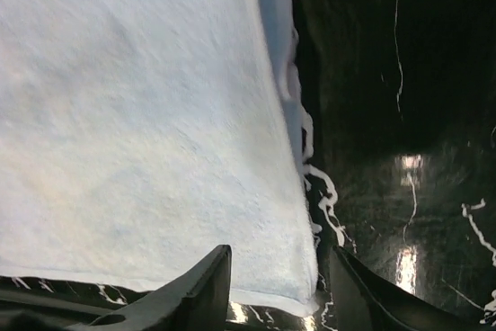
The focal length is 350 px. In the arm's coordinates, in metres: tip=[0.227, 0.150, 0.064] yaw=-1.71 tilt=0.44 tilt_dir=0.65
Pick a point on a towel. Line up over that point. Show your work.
Towel: at (143, 154)
Going straight down, the gripper lands at: (313, 189)
Gap right in the image ≈ -0.108 m
Gap up in the image ≈ 0.008 m
Image right, in the arm's axes = (cos(yaw), sin(yaw)) = (cos(-1.71), sin(-1.71)) = (-0.139, -0.990)
Image up, in the arm's axes = (-sin(yaw), cos(yaw)) = (0.990, -0.139)
Move = gap right × image right + gap up × image up = -0.108 × (-0.139, -0.990) + 0.008 × (0.990, -0.139) = (0.023, 0.106) m
New position = tip + move = (0.227, 0.150) + (0.023, 0.106) = (0.250, 0.256) m
Distance to move = √(0.023² + 0.106²) = 0.108 m
Lined up before moving (within 0.02 m)? 0.108 ≥ 0.02, so no
